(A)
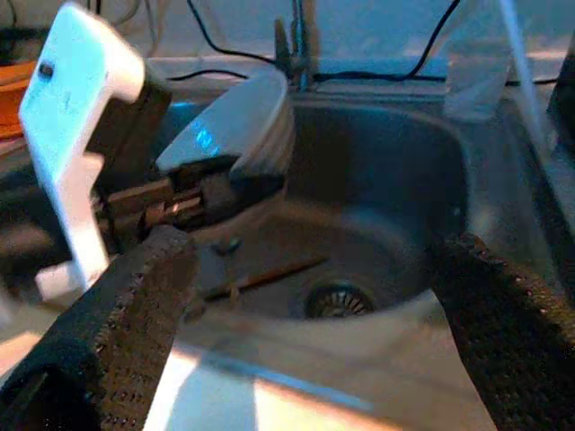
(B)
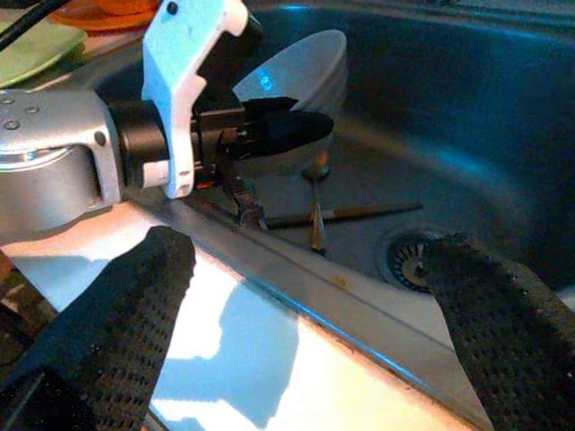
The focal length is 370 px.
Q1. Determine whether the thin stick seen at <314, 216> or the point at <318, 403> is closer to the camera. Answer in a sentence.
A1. The thin stick seen at <314, 216> and the point at <318, 403> differ in depth, and the closer of them is the point at <318, 403>.

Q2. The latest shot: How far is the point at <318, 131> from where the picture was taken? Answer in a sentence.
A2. The z-distance from the camera to the point at <318, 131> is 22.2 centimetres.

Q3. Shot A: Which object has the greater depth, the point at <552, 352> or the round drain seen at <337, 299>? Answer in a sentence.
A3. Of the pair the point at <552, 352> and the round drain seen at <337, 299>, the one farther out is the round drain seen at <337, 299>.

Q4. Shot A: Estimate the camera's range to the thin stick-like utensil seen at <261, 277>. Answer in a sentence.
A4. From where the picture was taken, the thin stick-like utensil seen at <261, 277> is about 45.8 centimetres away.

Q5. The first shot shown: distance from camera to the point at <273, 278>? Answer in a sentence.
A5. The point at <273, 278> lies at roughly 45.8 centimetres from the camera.

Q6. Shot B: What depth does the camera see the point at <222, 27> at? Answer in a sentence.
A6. The distance between the lens and the point at <222, 27> is 14.2 centimetres.

